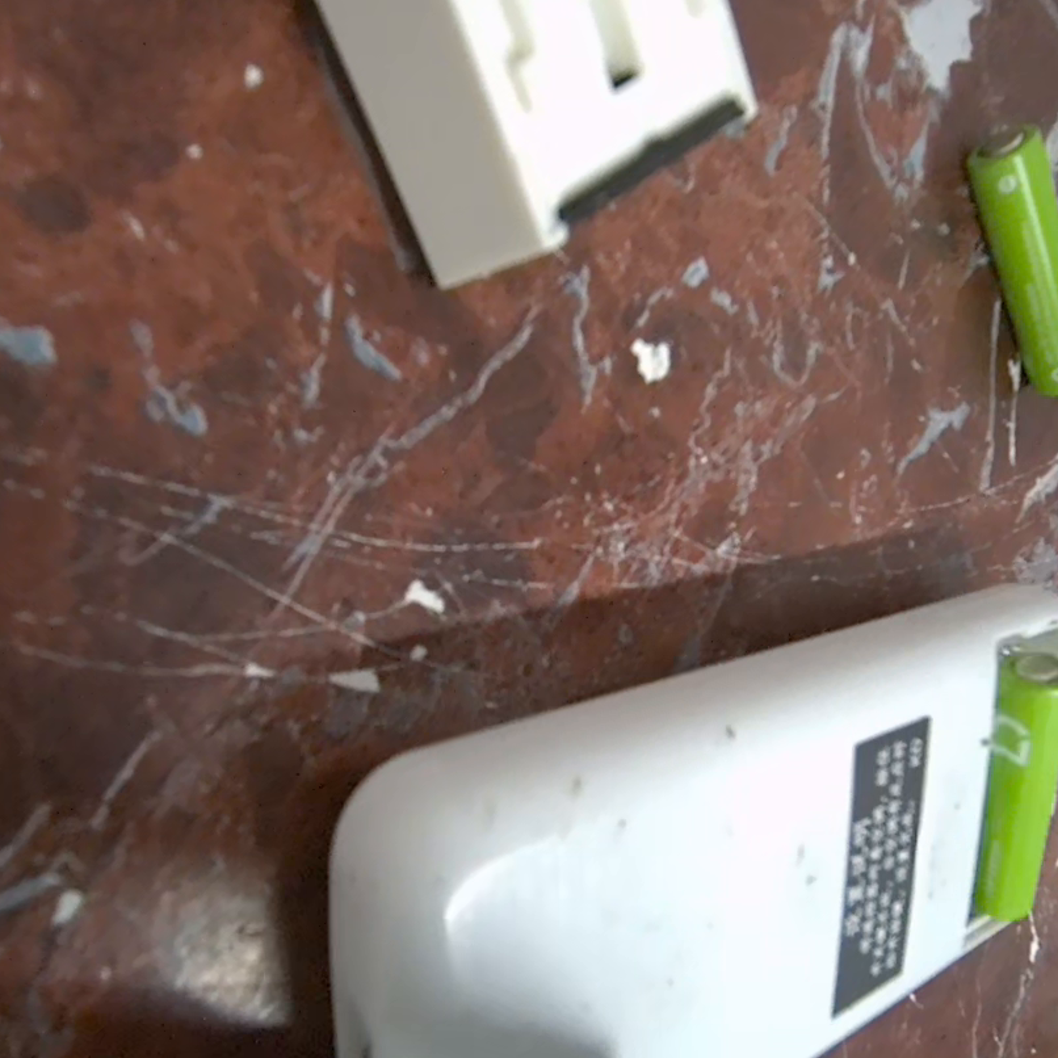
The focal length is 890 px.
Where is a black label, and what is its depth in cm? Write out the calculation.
Pixel: (889, 763)
Endpoints: (870, 990), (892, 730)
Apparent span = sqrt((892 - 870)**2 + (990 - 730)**2) = 261 px
Real span ~ 3.4 cm
Depth = focal length * real span / apparent span = 890 * 3.4 / 261 = 11.6 cm
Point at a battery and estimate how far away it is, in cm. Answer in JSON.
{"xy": [1012, 162], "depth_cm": 13.7}
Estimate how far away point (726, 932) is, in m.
0.098
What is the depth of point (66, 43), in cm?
7.2
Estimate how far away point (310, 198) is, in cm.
8.4
